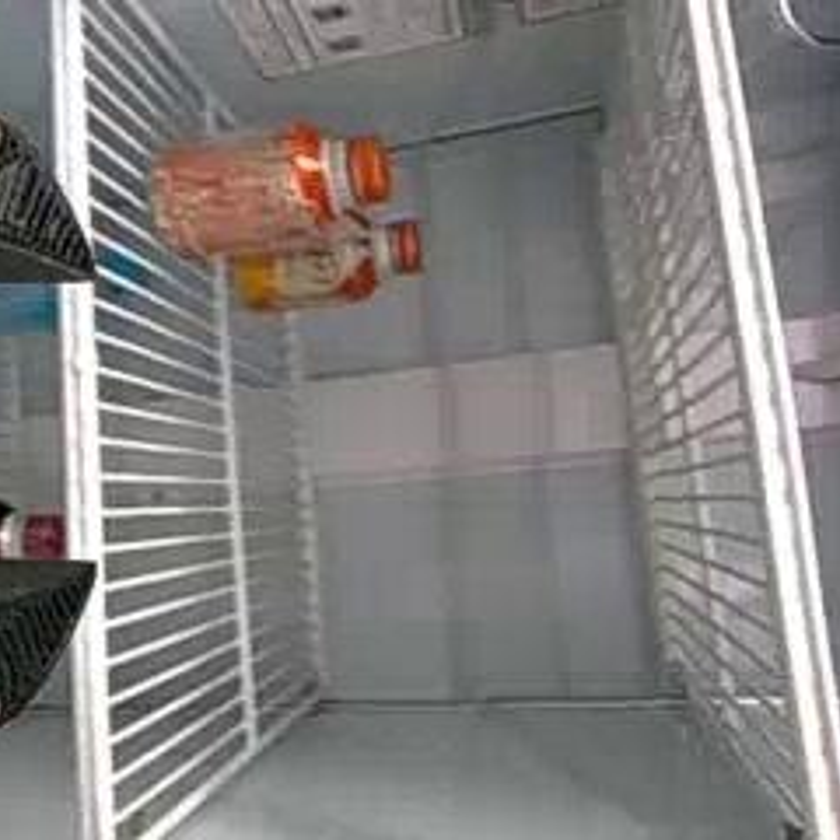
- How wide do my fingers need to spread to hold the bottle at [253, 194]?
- 2.5 inches
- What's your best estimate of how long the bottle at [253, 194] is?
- 5.1 inches
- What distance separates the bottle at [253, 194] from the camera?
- 16.1 inches
